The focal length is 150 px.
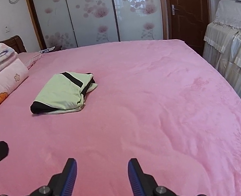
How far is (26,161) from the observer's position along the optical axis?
1.241 feet

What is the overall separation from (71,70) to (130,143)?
0.80 meters

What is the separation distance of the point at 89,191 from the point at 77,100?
1.213 ft

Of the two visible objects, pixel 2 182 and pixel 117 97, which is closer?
pixel 2 182

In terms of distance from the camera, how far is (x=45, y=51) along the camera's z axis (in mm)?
1907

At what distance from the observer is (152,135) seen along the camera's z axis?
16.95 inches

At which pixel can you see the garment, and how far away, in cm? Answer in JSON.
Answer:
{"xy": [63, 93], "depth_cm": 64.3}

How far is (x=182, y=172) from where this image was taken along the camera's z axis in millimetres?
317

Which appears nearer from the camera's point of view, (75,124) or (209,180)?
(209,180)

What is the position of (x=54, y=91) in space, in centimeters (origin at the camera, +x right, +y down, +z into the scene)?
(-32.2, -3.9, 66.9)

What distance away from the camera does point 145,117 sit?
0.50 metres

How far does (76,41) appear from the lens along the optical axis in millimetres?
2213

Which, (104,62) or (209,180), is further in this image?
(104,62)

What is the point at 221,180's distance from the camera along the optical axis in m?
0.28

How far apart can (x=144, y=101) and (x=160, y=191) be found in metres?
0.51

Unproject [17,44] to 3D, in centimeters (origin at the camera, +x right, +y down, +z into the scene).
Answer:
(-130.6, -78.1, 150.0)

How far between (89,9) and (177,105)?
2.03m

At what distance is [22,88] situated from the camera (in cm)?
90.5
